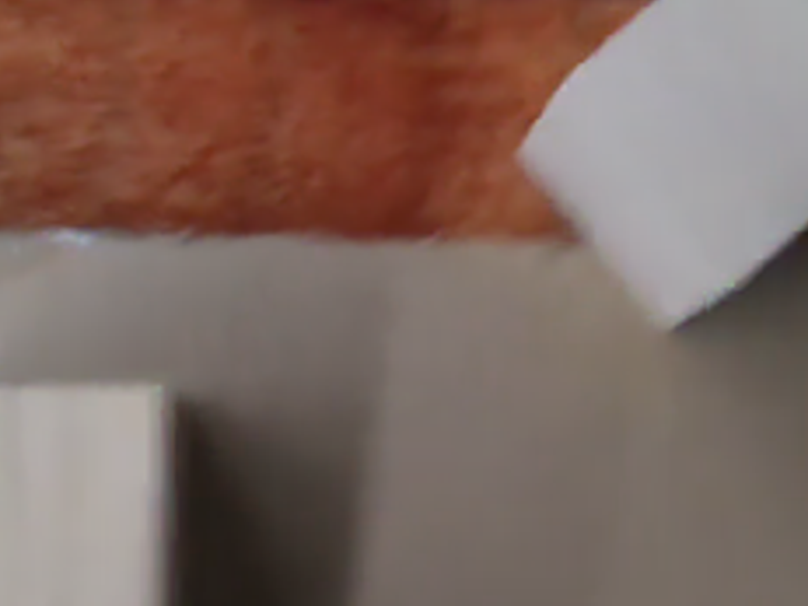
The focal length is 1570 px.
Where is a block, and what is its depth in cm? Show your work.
Pixel: (729, 113)
Edge pixels: (630, 25), (806, 225)
Size in pixels = √((806 − 630)² + (225 − 25)²) = 266 px
Physical size ≈ 6.1 cm
Distance from the camera = focal length × physical size / size in pixels = 1570 × 6.1 / 266 = 36.0 cm
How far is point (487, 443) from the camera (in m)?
0.42
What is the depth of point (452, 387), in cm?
41.5
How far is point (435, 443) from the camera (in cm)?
41.4
